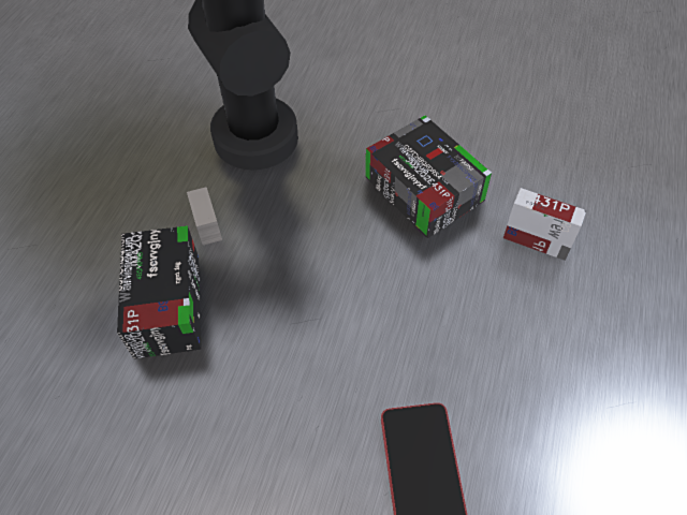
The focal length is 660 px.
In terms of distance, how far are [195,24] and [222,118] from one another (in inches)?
6.02

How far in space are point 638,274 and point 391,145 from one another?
34.8cm

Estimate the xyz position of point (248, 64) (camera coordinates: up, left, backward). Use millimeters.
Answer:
(221, 108, -766)

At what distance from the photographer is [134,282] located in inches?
28.75

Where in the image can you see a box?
[543,223]

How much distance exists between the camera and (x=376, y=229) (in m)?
0.844

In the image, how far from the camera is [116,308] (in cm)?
78.6

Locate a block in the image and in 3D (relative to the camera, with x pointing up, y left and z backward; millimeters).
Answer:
(204, 216), at (50, 167, -810)

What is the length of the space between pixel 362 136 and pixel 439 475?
482 millimetres

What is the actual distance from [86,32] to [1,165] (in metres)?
0.283

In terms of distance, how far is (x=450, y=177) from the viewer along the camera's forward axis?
0.814m

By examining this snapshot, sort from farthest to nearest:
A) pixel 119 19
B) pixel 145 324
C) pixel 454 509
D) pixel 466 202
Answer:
1. pixel 119 19
2. pixel 466 202
3. pixel 145 324
4. pixel 454 509

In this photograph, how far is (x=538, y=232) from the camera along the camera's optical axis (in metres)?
0.792

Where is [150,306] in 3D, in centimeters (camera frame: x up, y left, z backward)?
(-5.1, 20.3, -71.3)

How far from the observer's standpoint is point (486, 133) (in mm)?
936

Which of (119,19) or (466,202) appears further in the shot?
(119,19)

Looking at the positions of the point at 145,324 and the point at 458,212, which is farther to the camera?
the point at 458,212

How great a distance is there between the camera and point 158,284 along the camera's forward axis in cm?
72.8

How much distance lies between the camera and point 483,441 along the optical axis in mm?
686
